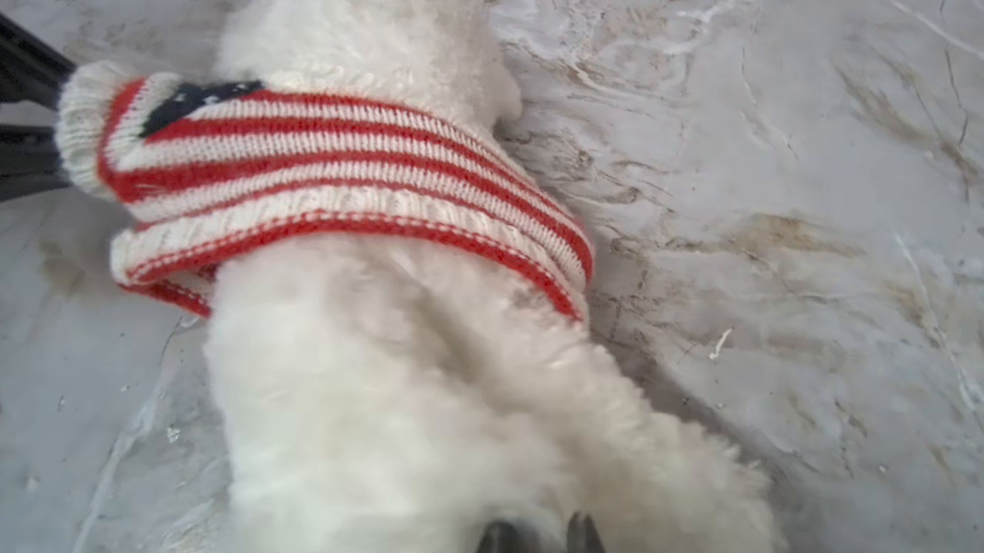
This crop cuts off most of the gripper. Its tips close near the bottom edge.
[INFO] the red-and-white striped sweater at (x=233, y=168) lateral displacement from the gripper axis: 8.6 cm to the left.
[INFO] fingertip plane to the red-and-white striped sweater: 7.6 cm.
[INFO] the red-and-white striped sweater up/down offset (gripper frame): 4.6 cm up.
